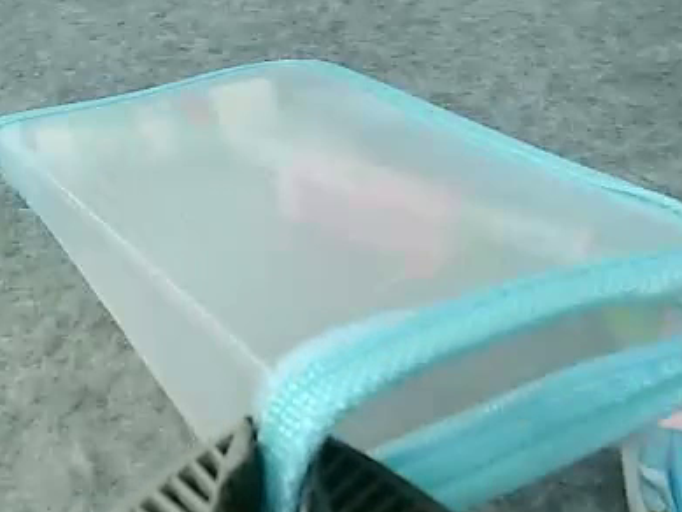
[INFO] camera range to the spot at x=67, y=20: 334mm
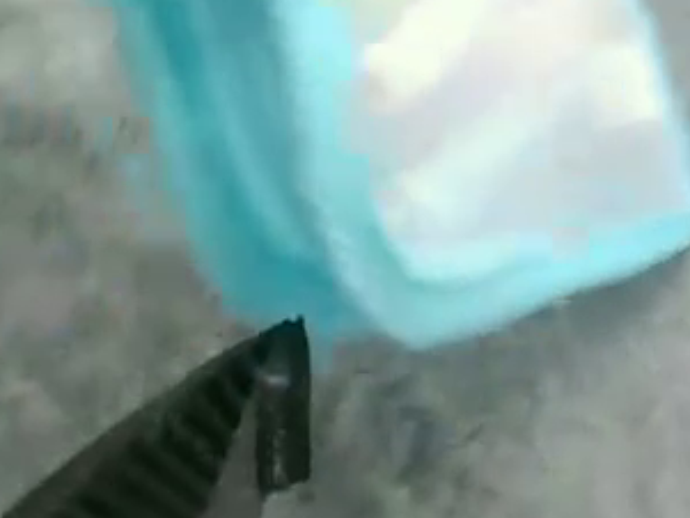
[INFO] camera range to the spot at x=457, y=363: 244mm
